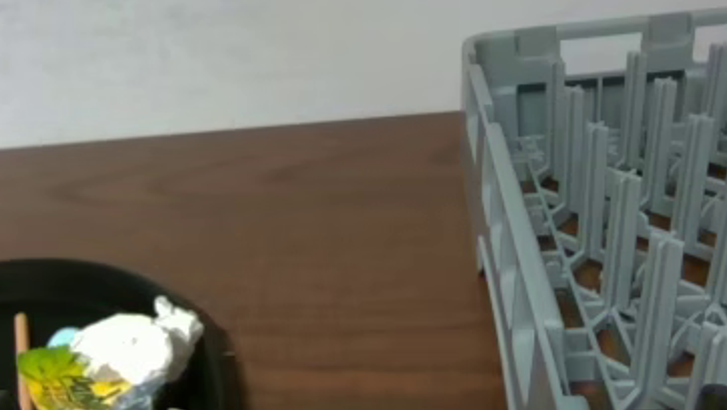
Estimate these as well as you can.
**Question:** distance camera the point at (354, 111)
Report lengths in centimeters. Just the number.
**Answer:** 62

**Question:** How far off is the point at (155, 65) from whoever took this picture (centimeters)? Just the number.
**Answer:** 61

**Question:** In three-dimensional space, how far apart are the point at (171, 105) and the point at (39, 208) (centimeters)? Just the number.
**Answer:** 16

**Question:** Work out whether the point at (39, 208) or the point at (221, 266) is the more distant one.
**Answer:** point at (39, 208)

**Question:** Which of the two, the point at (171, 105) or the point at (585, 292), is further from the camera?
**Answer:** point at (171, 105)

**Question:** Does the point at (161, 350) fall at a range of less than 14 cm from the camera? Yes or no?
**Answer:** No.

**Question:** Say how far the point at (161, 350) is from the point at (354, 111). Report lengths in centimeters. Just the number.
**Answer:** 36

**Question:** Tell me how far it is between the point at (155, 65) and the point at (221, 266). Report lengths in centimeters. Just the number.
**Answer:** 26

